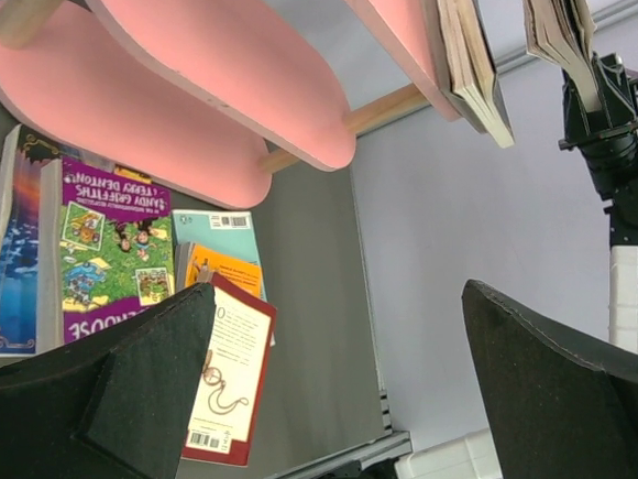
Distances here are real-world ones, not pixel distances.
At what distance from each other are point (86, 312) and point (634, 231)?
57.6cm

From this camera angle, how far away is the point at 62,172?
0.399m

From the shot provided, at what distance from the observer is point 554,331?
0.094 m

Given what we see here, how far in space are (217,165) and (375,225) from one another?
524 mm

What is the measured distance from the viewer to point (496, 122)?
1.445 feet

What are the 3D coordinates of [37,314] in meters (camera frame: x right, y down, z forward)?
(-0.249, 0.066, 0.386)

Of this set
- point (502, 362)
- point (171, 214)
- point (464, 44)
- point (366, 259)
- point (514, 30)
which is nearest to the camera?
point (502, 362)

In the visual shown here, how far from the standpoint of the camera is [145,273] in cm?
45.5

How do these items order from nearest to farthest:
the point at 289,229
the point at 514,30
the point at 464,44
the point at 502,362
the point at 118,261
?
the point at 502,362
the point at 464,44
the point at 118,261
the point at 289,229
the point at 514,30

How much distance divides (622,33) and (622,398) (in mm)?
1017

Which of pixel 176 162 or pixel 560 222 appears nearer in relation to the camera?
pixel 176 162

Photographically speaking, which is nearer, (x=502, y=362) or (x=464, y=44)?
(x=502, y=362)

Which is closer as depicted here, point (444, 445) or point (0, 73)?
point (0, 73)

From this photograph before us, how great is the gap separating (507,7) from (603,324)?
0.609 metres

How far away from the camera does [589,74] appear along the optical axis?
40.4 centimetres

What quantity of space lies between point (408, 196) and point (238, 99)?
65.2 cm

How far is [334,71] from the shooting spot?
0.914 metres

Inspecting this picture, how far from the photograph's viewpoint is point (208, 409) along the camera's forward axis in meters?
0.476

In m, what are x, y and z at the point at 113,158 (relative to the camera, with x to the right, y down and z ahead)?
(-0.230, -0.091, 0.487)

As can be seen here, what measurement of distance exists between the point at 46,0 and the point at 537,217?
82.9 cm

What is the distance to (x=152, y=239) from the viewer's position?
0.474 m

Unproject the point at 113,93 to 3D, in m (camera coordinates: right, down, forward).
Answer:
(-0.240, -0.171, 0.506)

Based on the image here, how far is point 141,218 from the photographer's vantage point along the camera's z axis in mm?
468
